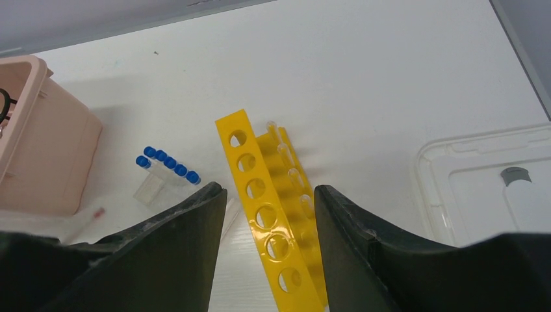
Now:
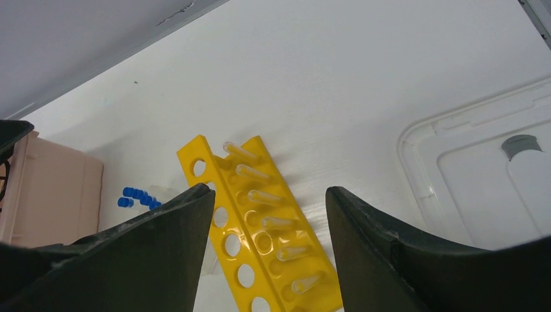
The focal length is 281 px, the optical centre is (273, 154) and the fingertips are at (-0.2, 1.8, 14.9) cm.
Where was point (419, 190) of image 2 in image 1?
[430, 199]
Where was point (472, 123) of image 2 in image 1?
[479, 151]
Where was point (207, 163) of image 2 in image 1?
[248, 136]
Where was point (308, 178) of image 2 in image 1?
[327, 174]
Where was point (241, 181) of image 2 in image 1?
[270, 163]
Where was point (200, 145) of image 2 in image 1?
[242, 119]
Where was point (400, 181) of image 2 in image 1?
[414, 189]
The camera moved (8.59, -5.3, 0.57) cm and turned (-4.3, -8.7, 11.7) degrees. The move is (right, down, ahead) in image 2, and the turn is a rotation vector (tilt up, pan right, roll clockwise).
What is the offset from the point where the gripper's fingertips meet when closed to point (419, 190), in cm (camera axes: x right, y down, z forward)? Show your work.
Same point in image 1: (430, 199)
Lens distortion: small
Without the rotation = (430, 199) rotated by (4.3, 8.7, -11.7) degrees = (495, 141)
Disparity in x = 495 - 419 = 76 px
Pixels from centre = 495 - 273 = 222 px
Depth = (focal length · move right - pixels from centre · move ahead) / disparity = (281 · 8.59 - 222 · 0.57) / 76 = (2413.79 - 126.54) / 76 = 2287.25 / 76 = 30.1 cm
Right of the camera = (x - centre x) · depth / focal length = (419 - 273) · 30.1 / 281 = 15.6 cm
Down from the camera = (y - centre y) · depth / focal length = (190 - 154) · 30.1 / 281 = 3.9 cm
Offset = (right, down, depth) - fingertips = (15.6, 3.9, 30.1) - (-0.2, 1.8, 14.9) = (15.8, 2.1, 15.2) cm
Between the fingers? no
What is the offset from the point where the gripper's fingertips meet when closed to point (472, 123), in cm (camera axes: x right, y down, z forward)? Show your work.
Same point in image 1: (479, 151)
Lens distortion: small
Without the rotation = (479, 151) rotated by (4.3, 8.7, -11.7) degrees = (548, 75)
Disparity in x = 548 - 472 = 76 px
Pixels from centre = 548 - 273 = 275 px
Depth = (focal length · move right - pixels from centre · move ahead) / disparity = (281 · 8.59 - 275 · 0.57) / 76 = (2413.79 - 156.75) / 76 = 2257.04 / 76 = 29.7 cm
Right of the camera ≈ 21.4 cm
Down from the camera ≈ -3.4 cm
Offset = (right, down, depth) - fingertips = (21.4, -3.4, 29.7) - (-0.2, 1.8, 14.9) = (21.6, -5.2, 14.8) cm
Between the fingers? no
